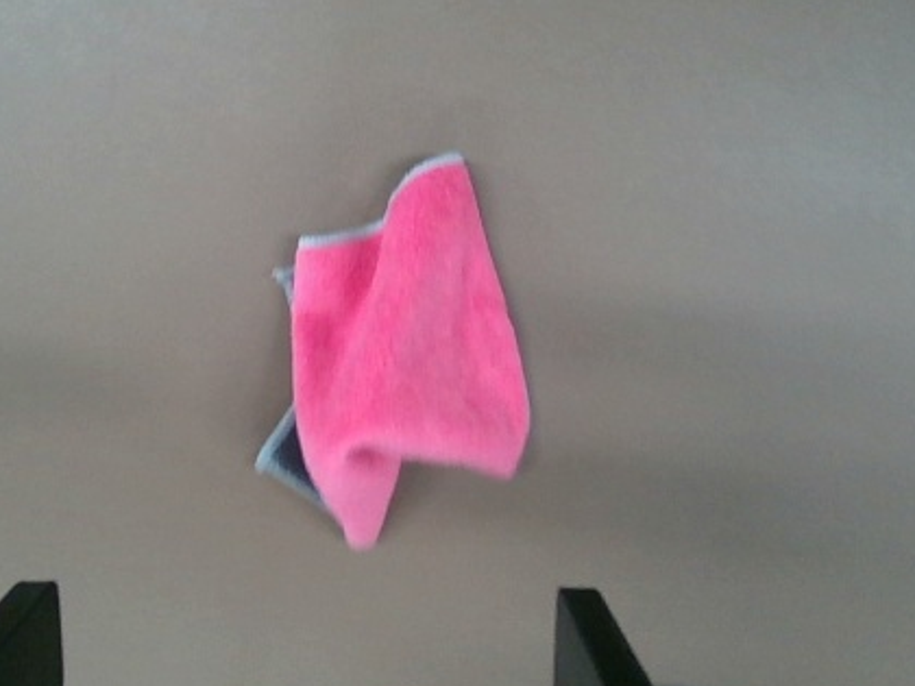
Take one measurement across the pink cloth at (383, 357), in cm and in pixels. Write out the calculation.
Physical size ≈ 11.1 cm
Opposite edges: (292, 384), (508, 322)
Apparent size = √((508 − 292)² + (384 − 322)²) = 225 px
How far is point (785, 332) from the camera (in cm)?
42.4
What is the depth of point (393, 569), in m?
0.452
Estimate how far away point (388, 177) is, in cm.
41.5
